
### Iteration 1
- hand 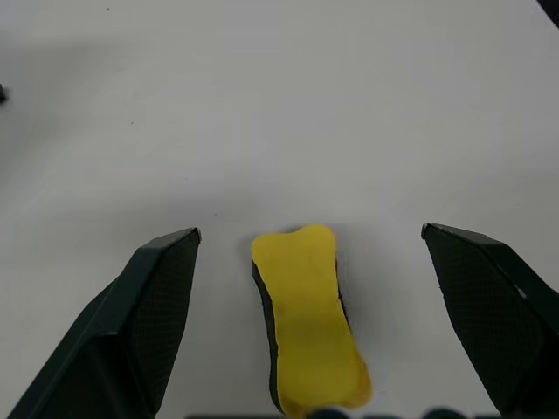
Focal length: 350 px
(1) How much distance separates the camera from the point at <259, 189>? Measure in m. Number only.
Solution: 0.182
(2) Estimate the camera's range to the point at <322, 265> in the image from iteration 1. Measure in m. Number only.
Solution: 0.142

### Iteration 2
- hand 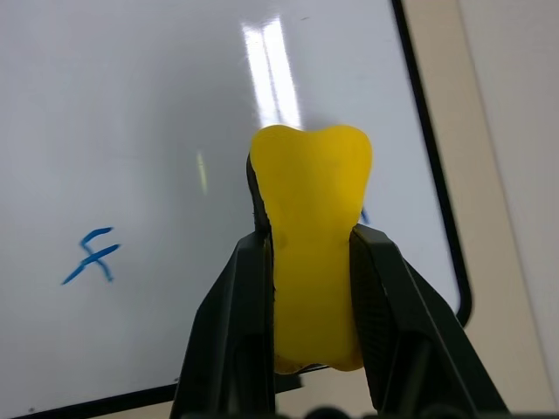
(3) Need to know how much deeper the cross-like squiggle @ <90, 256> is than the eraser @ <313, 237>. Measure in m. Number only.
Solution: 0.045

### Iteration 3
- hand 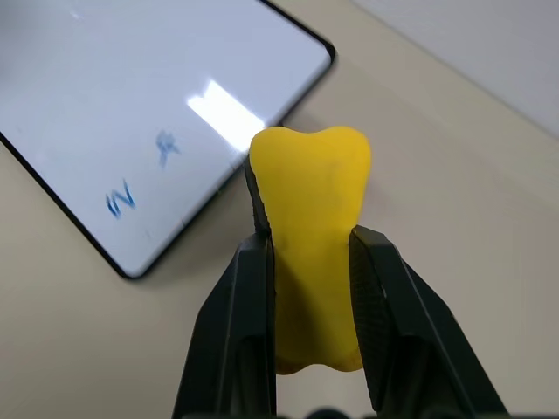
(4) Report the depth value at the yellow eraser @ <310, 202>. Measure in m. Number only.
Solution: 0.097
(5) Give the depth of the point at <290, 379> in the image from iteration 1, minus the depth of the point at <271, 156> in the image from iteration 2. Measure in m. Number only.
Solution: 0.027
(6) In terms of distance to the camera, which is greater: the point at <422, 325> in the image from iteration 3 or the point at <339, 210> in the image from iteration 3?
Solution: point at <339, 210> in the image from iteration 3

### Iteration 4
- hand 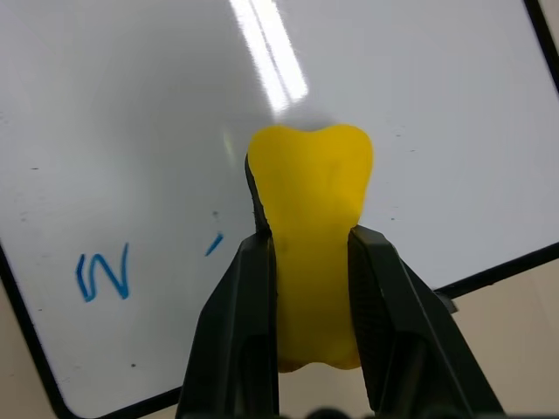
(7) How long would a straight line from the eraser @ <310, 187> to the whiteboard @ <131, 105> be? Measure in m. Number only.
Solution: 0.080

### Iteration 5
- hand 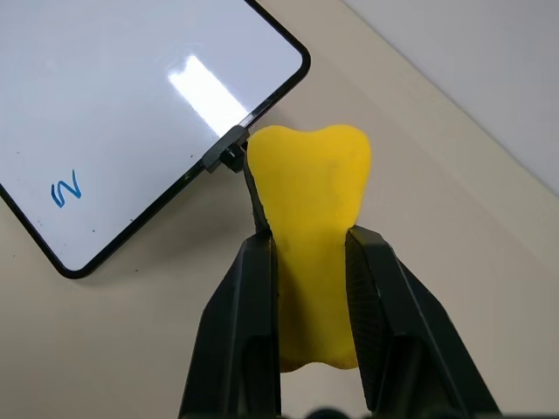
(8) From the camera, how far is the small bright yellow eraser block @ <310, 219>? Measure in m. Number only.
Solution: 0.095
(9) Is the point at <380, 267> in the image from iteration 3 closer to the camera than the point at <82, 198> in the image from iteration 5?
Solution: Yes.
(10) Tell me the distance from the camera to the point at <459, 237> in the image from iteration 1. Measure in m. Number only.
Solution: 0.086
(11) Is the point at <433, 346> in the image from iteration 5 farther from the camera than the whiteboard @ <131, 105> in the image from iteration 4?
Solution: No.
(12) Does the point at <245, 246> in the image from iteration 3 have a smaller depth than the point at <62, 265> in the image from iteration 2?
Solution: Yes.
